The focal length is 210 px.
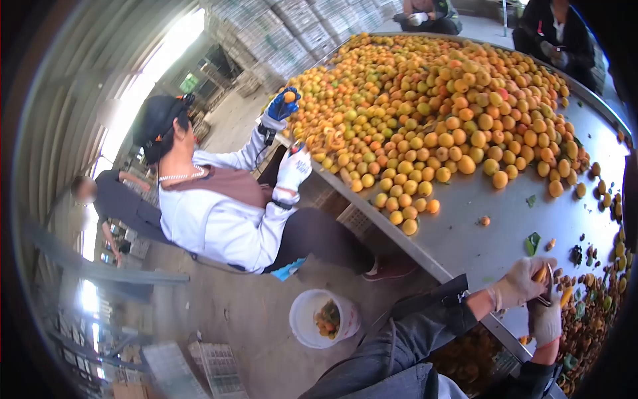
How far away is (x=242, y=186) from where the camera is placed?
2.126 feet

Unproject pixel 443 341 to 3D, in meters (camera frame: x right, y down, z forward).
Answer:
(0.202, 0.245, 0.254)

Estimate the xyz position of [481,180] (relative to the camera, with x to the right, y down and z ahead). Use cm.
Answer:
(41.2, -5.7, 43.4)

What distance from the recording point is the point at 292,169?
596 millimetres

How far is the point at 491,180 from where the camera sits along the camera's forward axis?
1.365 feet

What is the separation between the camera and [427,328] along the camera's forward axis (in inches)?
10.41

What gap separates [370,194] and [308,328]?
655mm

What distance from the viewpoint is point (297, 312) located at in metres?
0.780

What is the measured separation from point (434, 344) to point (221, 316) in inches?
64.55

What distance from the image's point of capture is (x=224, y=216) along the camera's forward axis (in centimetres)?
49.9

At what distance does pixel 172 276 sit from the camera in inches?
67.05

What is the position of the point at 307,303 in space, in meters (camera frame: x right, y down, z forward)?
(-0.089, 0.441, 0.806)

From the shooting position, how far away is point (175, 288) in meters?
1.669

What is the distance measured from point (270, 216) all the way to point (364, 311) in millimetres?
712

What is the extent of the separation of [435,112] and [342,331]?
836mm

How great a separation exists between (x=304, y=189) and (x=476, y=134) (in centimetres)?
92.3

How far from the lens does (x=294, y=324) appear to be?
29.54 inches
